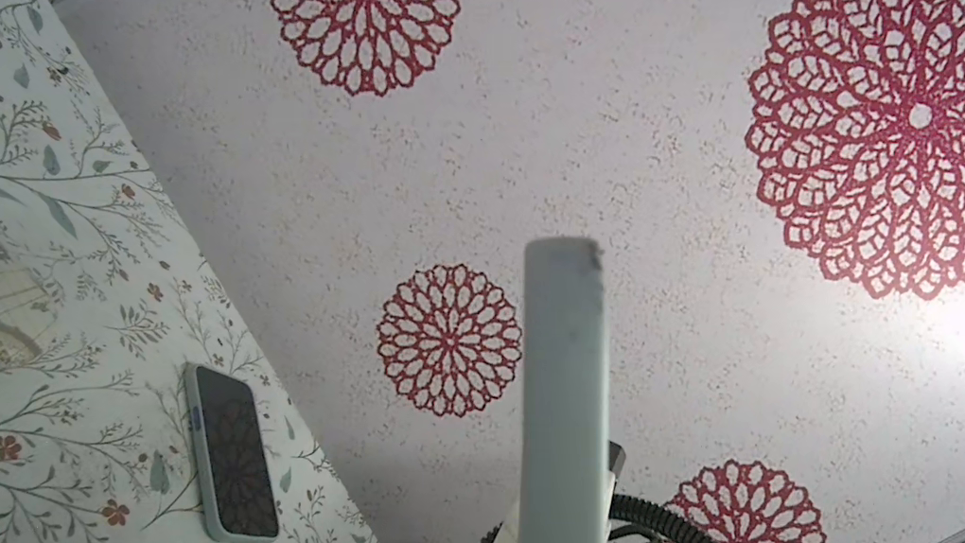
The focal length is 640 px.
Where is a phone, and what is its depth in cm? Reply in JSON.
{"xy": [223, 407], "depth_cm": 54.6}
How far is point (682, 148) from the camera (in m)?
0.704
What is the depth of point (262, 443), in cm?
57.0
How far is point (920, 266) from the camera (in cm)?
72.3
